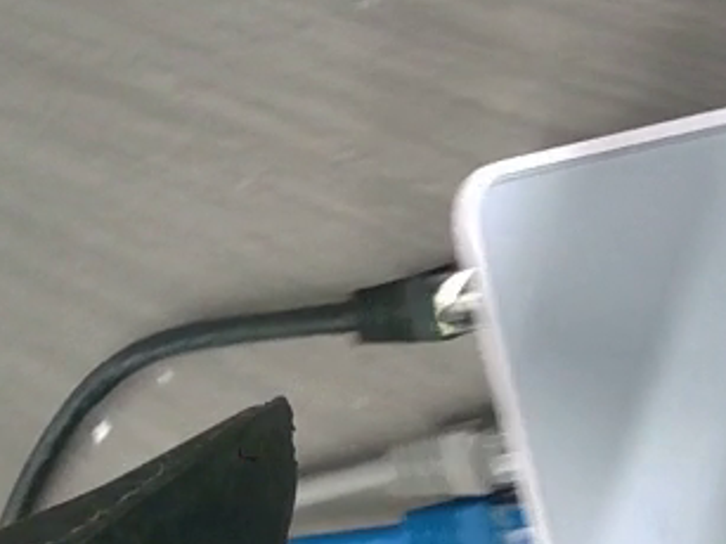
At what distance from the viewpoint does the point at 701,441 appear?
0.157 metres

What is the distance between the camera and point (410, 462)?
20.9 centimetres

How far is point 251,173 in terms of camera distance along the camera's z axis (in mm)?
229

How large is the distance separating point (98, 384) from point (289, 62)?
0.098m

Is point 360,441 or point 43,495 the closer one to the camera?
point 360,441

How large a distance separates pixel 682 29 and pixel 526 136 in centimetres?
3.5

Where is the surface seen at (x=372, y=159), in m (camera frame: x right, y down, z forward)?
(0.003, -0.022, 0.211)

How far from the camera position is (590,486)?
0.559 feet

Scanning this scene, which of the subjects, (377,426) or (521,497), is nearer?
(521,497)

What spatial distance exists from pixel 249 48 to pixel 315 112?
2.0 centimetres

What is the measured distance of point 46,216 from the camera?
0.268 metres

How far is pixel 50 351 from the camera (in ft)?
0.913

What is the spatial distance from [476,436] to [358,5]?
0.286ft

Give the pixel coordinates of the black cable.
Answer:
(214,337)

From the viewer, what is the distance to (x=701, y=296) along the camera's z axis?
0.153 meters

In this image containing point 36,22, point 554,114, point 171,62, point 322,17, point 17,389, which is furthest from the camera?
point 17,389

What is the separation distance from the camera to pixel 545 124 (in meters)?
0.187

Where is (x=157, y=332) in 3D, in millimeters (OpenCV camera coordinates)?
(-47, 14, 255)

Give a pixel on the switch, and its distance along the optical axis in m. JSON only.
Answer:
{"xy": [698, 408], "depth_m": 0.156}
